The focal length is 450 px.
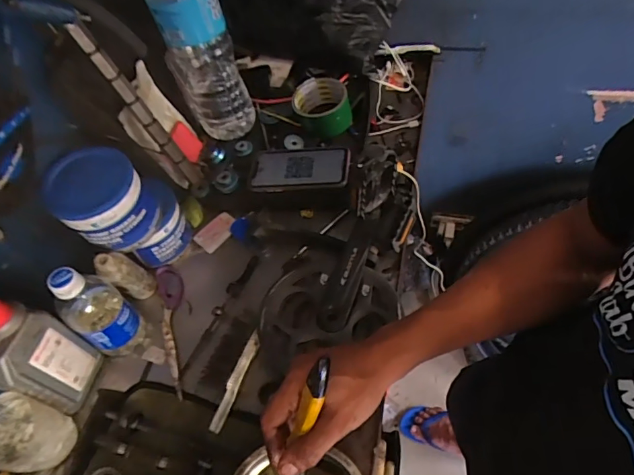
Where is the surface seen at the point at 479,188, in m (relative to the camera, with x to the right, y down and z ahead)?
(0.426, -0.129, 1.163)

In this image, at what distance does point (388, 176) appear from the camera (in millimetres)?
604

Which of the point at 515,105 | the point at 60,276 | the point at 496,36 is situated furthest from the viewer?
the point at 515,105

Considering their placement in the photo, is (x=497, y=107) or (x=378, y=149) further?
(x=497, y=107)

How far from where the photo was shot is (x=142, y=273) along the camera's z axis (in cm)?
64.4

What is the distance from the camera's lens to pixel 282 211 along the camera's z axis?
0.722 meters

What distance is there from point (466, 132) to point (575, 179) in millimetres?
275

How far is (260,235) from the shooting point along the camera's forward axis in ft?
2.207

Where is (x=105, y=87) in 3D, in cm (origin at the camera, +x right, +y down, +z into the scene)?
(-24.8, -17.7, 55.9)

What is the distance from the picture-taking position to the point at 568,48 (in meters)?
0.830

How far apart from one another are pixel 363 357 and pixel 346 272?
186mm

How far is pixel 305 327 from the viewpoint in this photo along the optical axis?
0.576m

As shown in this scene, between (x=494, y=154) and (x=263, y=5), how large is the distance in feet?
2.085

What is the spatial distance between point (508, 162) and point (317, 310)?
744mm

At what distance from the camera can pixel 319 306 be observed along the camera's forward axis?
58.9cm

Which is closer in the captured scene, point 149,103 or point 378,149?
point 378,149

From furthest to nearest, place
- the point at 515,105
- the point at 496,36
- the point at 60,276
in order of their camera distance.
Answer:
1. the point at 515,105
2. the point at 496,36
3. the point at 60,276

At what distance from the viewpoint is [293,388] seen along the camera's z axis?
40.5 cm

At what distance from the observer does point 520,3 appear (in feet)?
2.482

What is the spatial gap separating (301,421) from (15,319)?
0.319 meters

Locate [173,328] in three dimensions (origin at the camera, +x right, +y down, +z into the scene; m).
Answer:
(-0.196, 0.126, 0.646)

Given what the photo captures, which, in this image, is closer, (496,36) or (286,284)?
(286,284)

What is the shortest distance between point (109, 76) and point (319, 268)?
1.130 ft
